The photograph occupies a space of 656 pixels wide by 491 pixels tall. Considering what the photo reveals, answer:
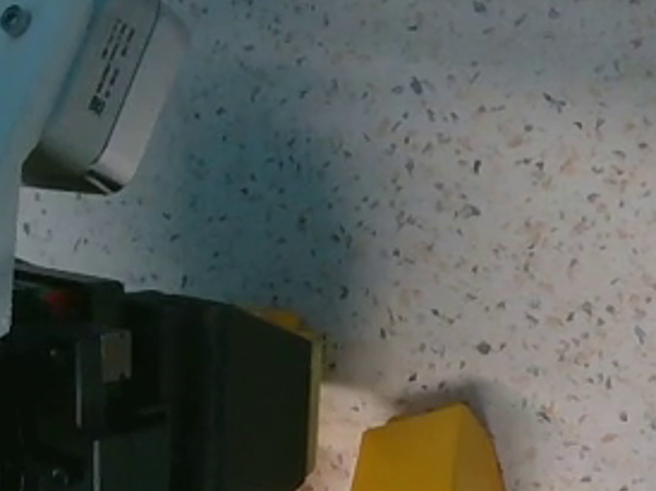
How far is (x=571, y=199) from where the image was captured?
238 millimetres

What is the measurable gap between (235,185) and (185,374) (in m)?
0.109

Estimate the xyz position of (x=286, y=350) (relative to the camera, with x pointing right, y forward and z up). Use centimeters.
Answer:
(-1.0, 21.9, -2.5)

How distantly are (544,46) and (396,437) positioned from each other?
10.8 centimetres

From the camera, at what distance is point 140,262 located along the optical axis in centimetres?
31.4

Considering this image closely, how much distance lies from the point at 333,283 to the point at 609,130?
3.49 inches

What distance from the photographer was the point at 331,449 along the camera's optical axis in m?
0.270

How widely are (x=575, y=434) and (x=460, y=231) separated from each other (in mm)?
63

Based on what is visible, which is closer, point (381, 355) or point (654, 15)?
point (654, 15)

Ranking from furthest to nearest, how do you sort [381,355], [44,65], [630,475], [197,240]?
1. [197,240]
2. [381,355]
3. [630,475]
4. [44,65]

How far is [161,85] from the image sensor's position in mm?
212

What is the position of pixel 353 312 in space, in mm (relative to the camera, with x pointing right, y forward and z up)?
(7, 270, -19)

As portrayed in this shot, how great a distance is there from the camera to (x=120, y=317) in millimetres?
194

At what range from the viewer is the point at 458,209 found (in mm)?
255

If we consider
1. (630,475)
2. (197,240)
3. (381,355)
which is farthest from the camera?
(197,240)

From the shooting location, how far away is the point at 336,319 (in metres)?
0.273

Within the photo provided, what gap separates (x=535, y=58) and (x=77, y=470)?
6.00 inches

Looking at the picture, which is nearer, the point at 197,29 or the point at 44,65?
the point at 44,65

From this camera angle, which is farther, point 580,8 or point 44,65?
point 580,8

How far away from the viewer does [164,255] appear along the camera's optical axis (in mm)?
309

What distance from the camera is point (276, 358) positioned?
0.216m

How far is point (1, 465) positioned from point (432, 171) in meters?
0.135

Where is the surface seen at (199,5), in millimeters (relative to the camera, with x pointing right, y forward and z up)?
(-39, 308, 73)
